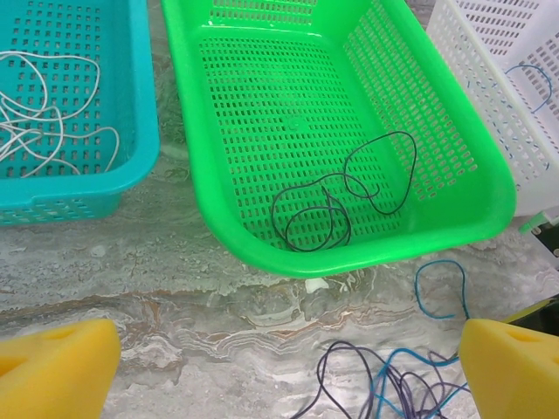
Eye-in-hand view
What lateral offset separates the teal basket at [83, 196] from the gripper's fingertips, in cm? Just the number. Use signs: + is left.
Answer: 10.8
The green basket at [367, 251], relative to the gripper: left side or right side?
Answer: right
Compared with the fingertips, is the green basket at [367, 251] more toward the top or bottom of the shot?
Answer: Top
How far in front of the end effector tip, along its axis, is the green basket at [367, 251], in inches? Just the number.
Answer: 4.6
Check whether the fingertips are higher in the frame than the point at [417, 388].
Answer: Yes
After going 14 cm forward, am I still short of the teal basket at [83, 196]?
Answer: No
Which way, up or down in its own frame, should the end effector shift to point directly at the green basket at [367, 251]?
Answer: down
